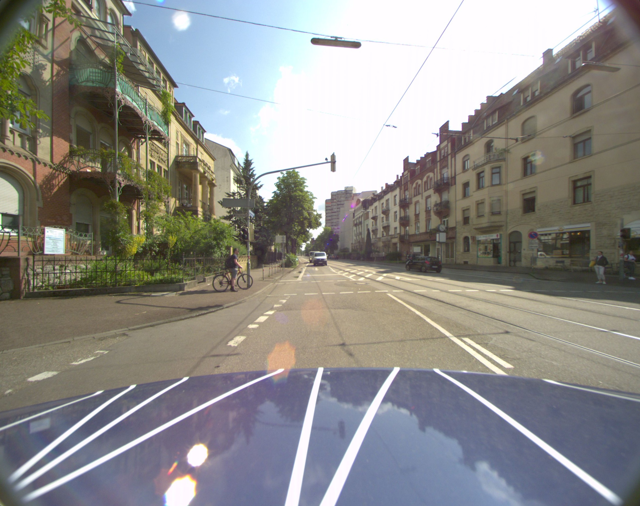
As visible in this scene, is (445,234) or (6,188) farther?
(445,234)

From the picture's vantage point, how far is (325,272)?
63.8ft

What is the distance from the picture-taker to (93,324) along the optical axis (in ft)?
17.9

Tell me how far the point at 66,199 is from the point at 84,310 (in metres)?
7.12

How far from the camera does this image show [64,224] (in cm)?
1002

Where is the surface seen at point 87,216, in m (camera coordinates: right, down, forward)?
(-12.01, -2.00, 11.54)

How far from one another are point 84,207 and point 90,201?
0.38 metres

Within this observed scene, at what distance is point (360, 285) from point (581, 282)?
1321 cm

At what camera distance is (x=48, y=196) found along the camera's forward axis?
30.9 feet

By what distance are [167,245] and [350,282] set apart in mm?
11923

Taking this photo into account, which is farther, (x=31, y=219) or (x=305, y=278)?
(x=305, y=278)

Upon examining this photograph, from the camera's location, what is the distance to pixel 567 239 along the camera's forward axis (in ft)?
71.1

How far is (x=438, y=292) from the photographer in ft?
30.1

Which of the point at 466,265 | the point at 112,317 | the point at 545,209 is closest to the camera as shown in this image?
the point at 112,317

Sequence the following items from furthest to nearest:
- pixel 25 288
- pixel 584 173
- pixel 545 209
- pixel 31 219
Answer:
pixel 545 209 → pixel 584 173 → pixel 31 219 → pixel 25 288

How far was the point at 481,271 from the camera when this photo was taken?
2095cm

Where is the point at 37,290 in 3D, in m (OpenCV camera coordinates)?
(-9.29, 1.13, 7.35)

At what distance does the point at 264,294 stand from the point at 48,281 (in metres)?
7.18

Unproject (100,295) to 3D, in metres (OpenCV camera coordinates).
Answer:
(-7.68, 1.40, 7.82)

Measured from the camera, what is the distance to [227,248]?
15.3 meters

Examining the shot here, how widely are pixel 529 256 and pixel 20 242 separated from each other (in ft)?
108

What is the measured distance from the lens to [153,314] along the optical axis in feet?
21.1

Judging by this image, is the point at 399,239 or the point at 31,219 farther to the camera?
the point at 399,239
